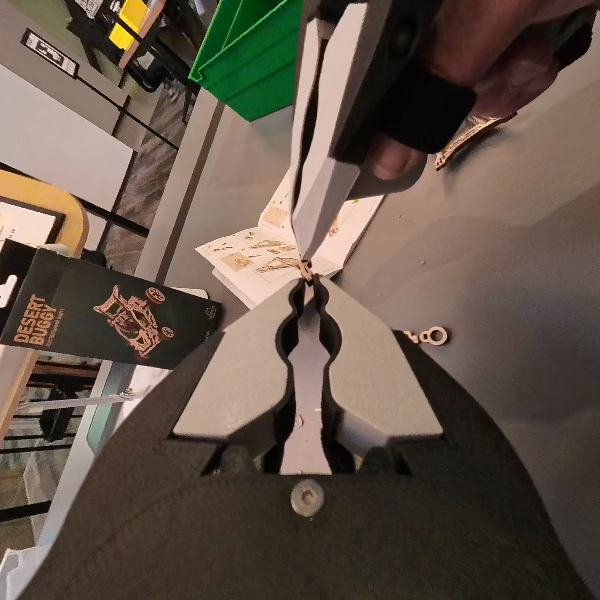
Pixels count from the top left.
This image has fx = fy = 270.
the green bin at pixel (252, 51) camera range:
33.7 cm.
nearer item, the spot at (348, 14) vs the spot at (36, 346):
The spot at (348, 14).
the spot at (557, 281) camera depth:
15.3 cm.
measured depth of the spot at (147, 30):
181.0 cm.
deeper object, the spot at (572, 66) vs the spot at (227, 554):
The spot at (572, 66).
